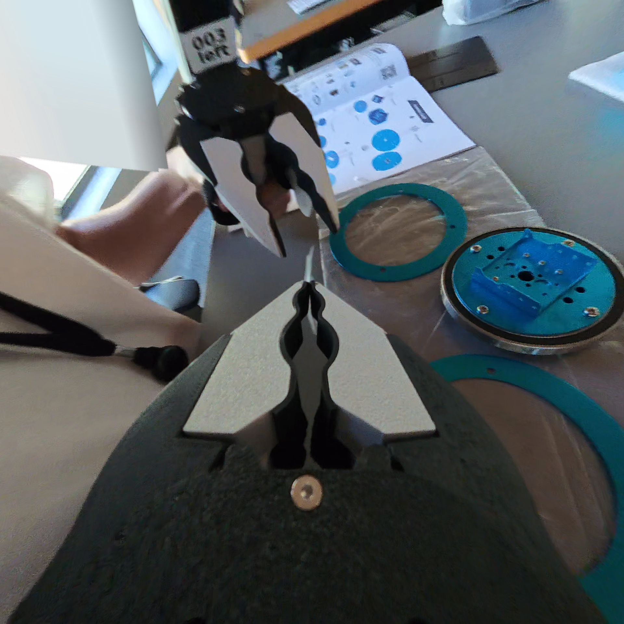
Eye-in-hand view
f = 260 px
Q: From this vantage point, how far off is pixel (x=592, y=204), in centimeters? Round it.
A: 20 centimeters
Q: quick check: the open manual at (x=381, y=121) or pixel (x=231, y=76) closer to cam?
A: pixel (x=231, y=76)
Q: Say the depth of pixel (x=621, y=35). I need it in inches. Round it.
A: 11 inches
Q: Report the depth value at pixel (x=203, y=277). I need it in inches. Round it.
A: 59 inches
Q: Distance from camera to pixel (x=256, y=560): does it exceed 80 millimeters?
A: no
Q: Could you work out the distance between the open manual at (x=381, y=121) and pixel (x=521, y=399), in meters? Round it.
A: 0.36 meters
